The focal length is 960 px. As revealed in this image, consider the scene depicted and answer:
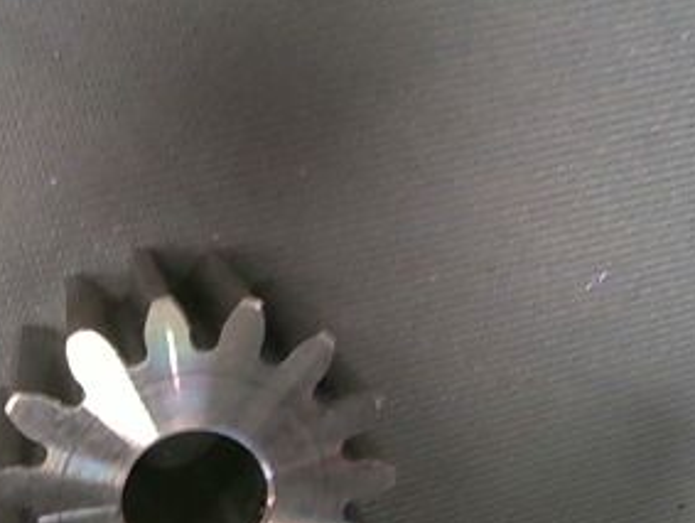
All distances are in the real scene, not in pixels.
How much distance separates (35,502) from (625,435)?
3.30 inches

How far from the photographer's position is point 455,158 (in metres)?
0.121

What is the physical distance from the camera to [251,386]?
0.305 ft

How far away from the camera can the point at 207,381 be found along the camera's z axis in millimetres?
92

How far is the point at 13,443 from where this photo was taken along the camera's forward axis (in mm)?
99

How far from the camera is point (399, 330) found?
12.4cm

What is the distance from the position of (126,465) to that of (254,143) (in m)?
0.042

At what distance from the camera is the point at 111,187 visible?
110 millimetres

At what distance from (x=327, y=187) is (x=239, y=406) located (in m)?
0.035

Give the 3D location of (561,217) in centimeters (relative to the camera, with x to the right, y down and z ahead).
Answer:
(2.7, -0.6, 12.8)

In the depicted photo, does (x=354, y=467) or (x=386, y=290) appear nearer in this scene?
(x=354, y=467)

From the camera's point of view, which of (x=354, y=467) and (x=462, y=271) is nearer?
(x=354, y=467)

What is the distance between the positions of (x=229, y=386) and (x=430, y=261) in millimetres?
40

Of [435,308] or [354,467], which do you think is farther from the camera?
[435,308]

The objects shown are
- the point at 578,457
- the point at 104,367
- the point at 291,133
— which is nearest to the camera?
the point at 104,367

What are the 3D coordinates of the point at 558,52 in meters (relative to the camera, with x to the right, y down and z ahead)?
(0.026, -0.026, 0.122)

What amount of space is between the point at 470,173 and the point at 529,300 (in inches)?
0.76

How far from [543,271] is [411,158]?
0.024 metres

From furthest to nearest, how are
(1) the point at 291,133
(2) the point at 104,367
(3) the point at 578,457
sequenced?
(3) the point at 578,457 → (1) the point at 291,133 → (2) the point at 104,367

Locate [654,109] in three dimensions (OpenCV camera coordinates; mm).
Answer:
(40, -20, 128)

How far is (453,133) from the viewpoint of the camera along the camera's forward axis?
0.121m

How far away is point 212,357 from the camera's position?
91mm

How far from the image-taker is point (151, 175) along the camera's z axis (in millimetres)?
111
